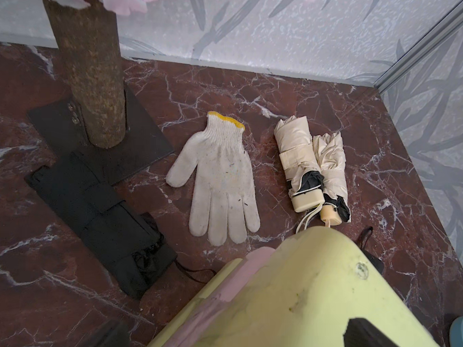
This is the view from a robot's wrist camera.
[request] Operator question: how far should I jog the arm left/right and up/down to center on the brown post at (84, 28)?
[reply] Left 4.7 inches; up 4.8 inches.
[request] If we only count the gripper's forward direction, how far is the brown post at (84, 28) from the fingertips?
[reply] ~6.2 inches.
